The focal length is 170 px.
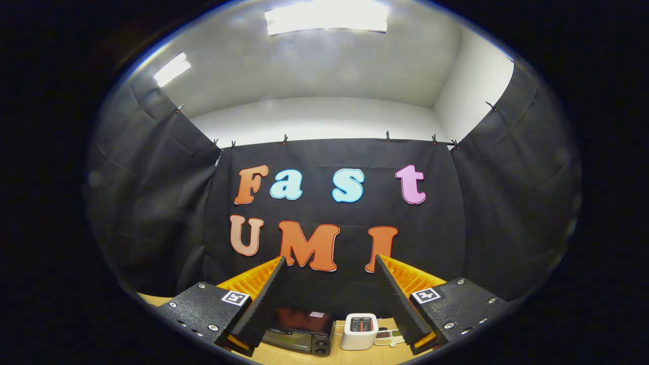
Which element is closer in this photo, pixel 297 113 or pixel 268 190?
pixel 268 190

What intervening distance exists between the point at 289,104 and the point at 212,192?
2.043 meters

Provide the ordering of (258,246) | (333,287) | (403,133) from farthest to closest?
(403,133)
(258,246)
(333,287)

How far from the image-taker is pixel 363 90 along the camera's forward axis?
7.046ft

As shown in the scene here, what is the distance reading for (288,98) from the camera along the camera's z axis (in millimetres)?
2360

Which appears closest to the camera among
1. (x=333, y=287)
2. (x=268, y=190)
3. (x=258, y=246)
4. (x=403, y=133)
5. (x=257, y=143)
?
(x=333, y=287)

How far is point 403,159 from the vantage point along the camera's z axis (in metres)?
1.026

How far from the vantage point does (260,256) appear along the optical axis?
843 millimetres

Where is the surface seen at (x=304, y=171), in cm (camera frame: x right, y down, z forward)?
(-16.8, -13.8, 108.3)

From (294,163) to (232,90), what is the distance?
2413 millimetres

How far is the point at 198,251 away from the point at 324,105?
259.7 cm

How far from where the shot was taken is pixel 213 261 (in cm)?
84.5

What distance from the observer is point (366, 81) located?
1.959 meters

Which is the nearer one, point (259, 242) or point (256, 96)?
point (259, 242)

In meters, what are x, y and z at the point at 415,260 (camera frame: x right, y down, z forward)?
(0.452, 0.433, 0.717)

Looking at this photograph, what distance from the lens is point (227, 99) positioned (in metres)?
2.170

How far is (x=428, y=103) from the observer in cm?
215.1

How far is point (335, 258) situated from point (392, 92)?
2744 millimetres

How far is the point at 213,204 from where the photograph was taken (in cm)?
104.5

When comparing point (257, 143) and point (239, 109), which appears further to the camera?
point (239, 109)

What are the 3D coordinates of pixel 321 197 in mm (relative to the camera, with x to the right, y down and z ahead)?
(-50, 58, 969)

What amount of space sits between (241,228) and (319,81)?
2.446 metres

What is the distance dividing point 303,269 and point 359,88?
272.5 centimetres
